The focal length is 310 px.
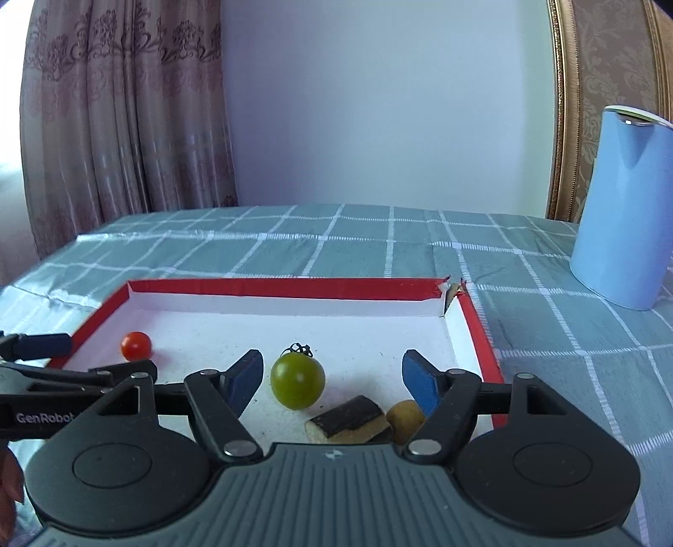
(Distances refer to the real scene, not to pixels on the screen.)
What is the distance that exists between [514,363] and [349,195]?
38.77 inches

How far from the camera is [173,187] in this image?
0.978 m

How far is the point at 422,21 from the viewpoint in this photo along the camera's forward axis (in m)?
0.711

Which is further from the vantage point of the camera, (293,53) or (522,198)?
(293,53)

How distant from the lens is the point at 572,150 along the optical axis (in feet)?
1.982

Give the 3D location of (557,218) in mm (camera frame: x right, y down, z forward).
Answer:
(630, -173, 705)

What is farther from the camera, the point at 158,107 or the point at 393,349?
the point at 158,107

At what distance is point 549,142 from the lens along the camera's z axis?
71.2 cm

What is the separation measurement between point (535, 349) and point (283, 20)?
1265mm

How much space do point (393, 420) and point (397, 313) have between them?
0.401 ft

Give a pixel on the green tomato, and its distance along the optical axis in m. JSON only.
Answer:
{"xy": [298, 380], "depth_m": 0.176}

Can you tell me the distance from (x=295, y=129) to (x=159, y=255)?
85.1cm

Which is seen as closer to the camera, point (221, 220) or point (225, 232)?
point (225, 232)

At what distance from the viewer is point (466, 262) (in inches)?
13.85

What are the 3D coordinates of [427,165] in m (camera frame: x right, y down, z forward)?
(0.309, -0.370, 0.944)

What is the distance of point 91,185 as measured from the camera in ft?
2.364

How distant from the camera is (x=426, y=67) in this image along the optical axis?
2.586 feet

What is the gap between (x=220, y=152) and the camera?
3.982 ft
